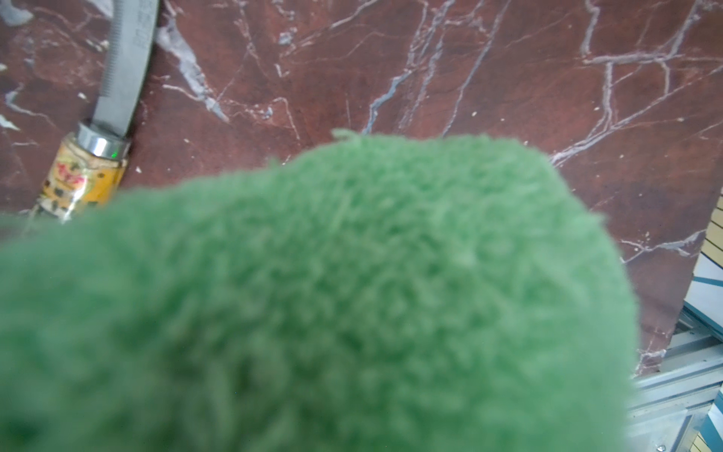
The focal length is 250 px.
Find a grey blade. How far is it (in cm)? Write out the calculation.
Position in the image: (121, 51)
Edge pixels: (106, 62), (146, 69)
Apparent size = √((146 − 106)² + (69 − 62)²) = 41 px
Real size ≈ 1.7 cm
Depth = focal length × real size ÷ apparent size = 250 × 1.7 ÷ 41 = 10.4 cm
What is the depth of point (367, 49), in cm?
11.4
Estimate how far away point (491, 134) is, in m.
0.135
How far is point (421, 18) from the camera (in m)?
0.112
